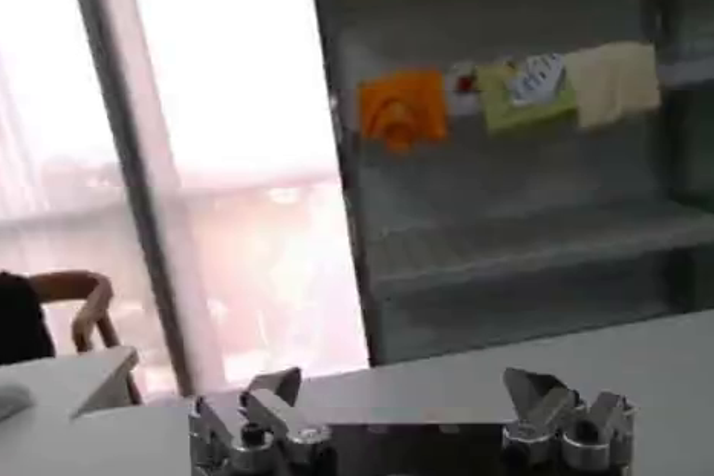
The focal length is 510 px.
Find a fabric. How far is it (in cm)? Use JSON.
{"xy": [610, 71], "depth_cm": 106.1}
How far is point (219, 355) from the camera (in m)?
1.821
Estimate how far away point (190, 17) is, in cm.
155.3
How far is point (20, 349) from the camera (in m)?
1.503
